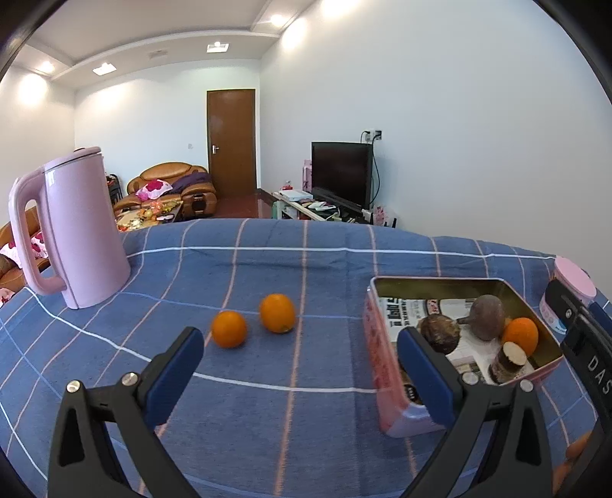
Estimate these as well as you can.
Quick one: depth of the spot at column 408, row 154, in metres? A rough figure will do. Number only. 1.2
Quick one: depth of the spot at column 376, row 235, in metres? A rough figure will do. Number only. 0.3
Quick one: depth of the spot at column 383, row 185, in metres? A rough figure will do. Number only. 1.5
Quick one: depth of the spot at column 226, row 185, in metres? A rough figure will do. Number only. 4.0
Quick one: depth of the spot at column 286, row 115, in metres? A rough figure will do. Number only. 2.6
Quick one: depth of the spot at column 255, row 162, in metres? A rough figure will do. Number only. 4.0
